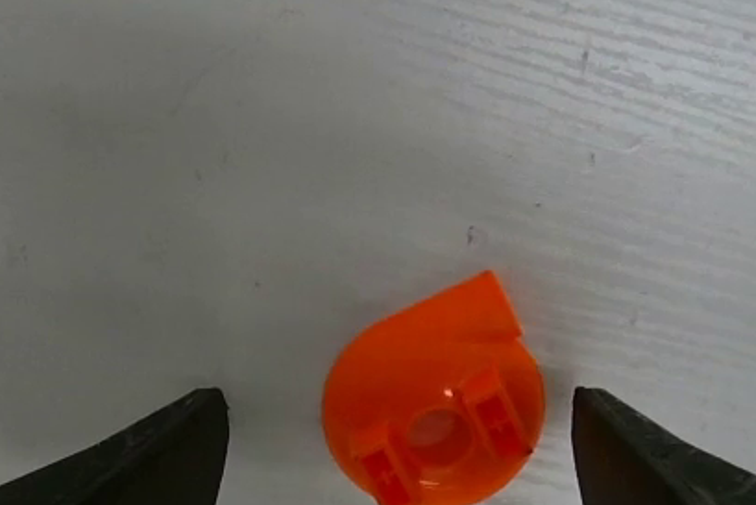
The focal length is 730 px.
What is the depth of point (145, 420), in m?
0.12
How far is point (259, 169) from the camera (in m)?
0.14
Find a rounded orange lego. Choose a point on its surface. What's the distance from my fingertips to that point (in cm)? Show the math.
Where the fingertips would meet: at (394, 404), depth ≈ 14.9 cm
Rounded orange lego: at (437, 393), depth ≈ 14.1 cm
Ahead = object depth − fingertip depth = 14.1 − 14.9 = -0.8 cm
Right of the fingertips ≈ 0.9 cm
Down from the fingertips ≈ -0.3 cm
Distance = √(ahead² + right² + down²) = √((-0.8)² + 0.9² + (-0.3)²) = 1.2 cm
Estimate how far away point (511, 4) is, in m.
0.13
